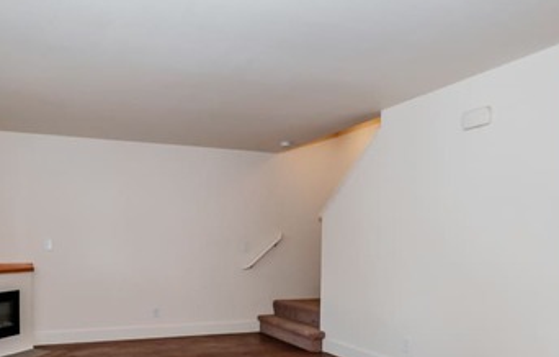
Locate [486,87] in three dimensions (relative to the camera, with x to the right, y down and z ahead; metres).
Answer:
(1.47, -0.63, 3.96)

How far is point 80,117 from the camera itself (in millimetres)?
4895

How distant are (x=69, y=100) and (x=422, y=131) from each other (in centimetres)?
306

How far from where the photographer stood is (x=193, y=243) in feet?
20.8

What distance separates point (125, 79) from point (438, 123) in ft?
8.29

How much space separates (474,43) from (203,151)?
12.6ft

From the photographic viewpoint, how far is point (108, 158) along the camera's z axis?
598cm

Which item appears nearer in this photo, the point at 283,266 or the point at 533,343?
the point at 533,343

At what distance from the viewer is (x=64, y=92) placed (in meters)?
4.08

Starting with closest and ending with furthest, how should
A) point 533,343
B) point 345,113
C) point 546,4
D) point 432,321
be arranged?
point 546,4, point 533,343, point 432,321, point 345,113

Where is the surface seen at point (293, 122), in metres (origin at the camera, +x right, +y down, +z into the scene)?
(0.12, -0.55, 5.27)

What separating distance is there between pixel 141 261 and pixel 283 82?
3171 mm

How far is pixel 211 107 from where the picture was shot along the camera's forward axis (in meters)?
4.64

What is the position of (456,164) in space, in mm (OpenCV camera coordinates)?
(1353, -85, 4138)

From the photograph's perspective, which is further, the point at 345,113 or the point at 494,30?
the point at 345,113

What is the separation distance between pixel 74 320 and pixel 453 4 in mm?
4990

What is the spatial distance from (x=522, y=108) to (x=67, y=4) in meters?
2.96

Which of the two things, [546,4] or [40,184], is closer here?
[546,4]

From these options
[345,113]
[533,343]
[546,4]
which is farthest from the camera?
[345,113]

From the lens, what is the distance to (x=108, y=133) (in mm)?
5647

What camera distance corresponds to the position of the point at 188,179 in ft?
20.9

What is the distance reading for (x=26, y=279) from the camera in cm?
507

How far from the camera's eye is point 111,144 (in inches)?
237
